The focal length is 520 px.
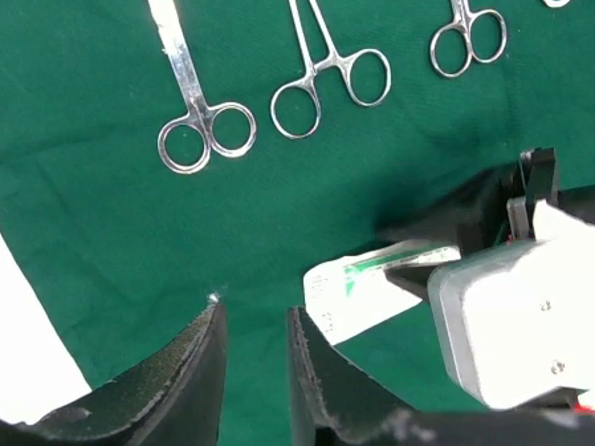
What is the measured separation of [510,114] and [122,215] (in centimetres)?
23.6

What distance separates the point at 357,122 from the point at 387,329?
139 millimetres

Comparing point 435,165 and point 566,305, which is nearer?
point 566,305

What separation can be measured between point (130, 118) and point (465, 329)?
0.633ft

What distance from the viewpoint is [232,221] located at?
0.29 metres

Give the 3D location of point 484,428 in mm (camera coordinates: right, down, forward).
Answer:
(12, 13, 32)

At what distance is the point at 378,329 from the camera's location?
344 mm

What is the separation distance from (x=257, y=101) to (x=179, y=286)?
0.11 metres

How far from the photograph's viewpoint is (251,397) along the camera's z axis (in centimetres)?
33.0

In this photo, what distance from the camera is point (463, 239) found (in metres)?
0.21

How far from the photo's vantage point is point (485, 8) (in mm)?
302

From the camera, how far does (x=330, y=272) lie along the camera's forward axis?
31.7cm

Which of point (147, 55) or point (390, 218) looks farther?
point (390, 218)

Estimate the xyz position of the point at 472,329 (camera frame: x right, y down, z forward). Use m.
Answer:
(0.048, 0.029, 0.143)

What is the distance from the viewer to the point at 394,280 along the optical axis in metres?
0.31

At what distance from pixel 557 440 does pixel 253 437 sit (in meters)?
0.34

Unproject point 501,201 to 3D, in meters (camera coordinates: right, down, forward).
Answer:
(0.092, -0.010, 0.240)

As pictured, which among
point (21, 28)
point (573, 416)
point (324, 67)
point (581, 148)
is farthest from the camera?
point (581, 148)

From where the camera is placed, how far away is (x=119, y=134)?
0.26 metres

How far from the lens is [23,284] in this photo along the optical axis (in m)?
0.27

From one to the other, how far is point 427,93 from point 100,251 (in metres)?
0.20

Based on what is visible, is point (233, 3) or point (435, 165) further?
point (435, 165)

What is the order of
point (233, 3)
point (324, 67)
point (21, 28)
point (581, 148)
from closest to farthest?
1. point (21, 28)
2. point (233, 3)
3. point (324, 67)
4. point (581, 148)
